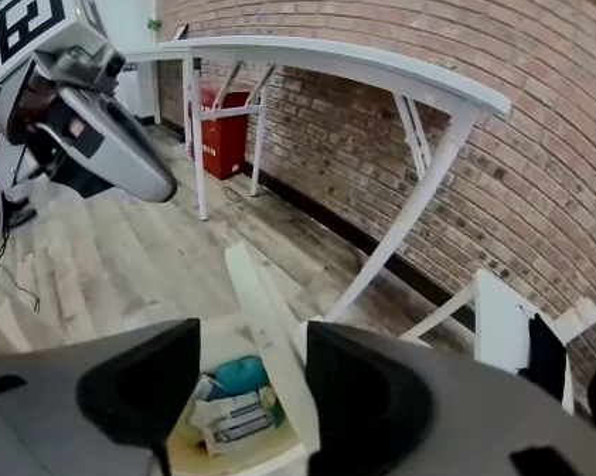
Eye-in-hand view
The nearer to the camera, of the spot at pixel (381, 342) and the spot at pixel (207, 258), is the spot at pixel (381, 342).
The nearer to the camera, of the spot at pixel (85, 183) and the spot at pixel (101, 213), is the spot at pixel (85, 183).
The nearer to the camera, of the spot at pixel (92, 329) and the spot at pixel (367, 38), is the spot at pixel (92, 329).
The camera is separated from the spot at pixel (230, 225) by 95.4 cm.
